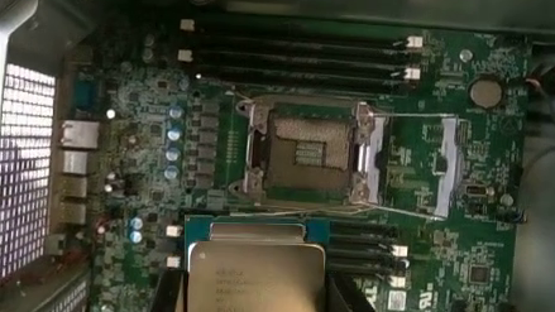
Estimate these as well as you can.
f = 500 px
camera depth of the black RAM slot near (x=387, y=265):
34 centimeters.
